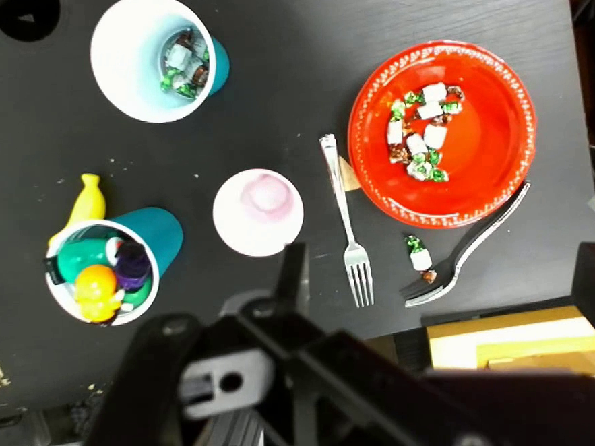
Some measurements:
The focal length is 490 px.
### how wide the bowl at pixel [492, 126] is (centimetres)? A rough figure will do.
Roughly 18 centimetres.

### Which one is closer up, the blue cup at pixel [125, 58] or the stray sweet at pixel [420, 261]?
The blue cup.

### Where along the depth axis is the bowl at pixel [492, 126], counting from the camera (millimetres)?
Roughly 497 millimetres.

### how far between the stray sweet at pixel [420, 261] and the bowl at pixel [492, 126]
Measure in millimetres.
Roughly 163 millimetres.

